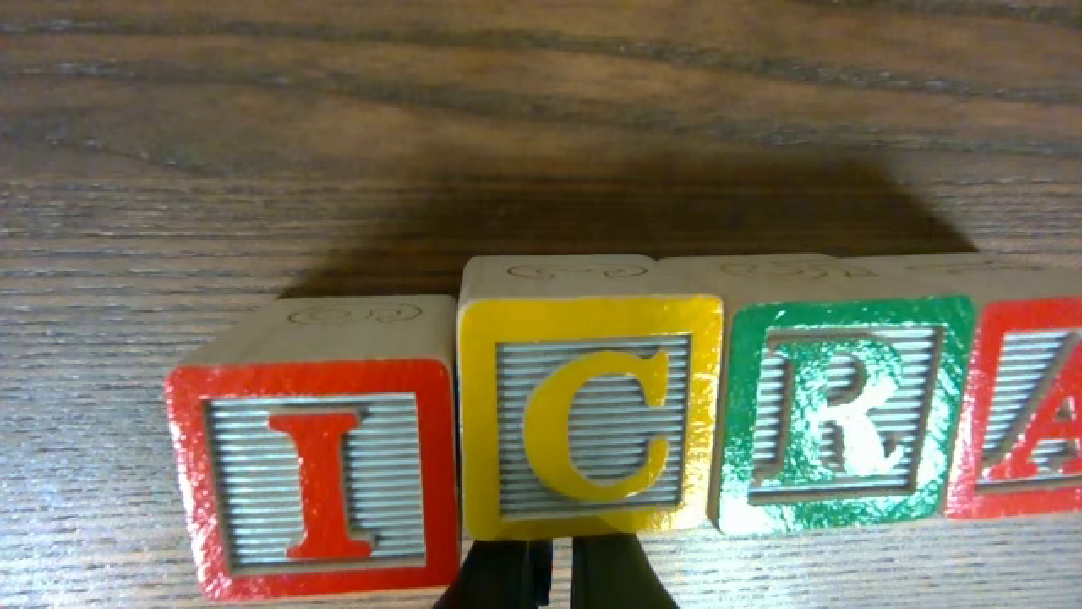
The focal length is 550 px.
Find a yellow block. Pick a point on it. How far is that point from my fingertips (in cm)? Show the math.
Where the fingertips would meet: pixel (536, 499), depth: about 9.5 cm
Yellow block: pixel (531, 320), depth: about 6.2 cm
Forward = object depth - fingertip depth = 6.2 - 9.5 = -3.3 cm
Right of the fingertips: about 0.0 cm
Down from the fingertips: about -3.2 cm
Distance = sqrt(forward^2 + right^2 + down^2) = sqrt((-3.3)^2 + 0.0^2 + (-3.2)^2) = 4.6 cm
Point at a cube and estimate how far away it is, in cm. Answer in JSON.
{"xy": [847, 340], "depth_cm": 6.5}
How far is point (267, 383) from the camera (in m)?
0.060
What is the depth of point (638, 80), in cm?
8.4
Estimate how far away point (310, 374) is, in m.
0.060
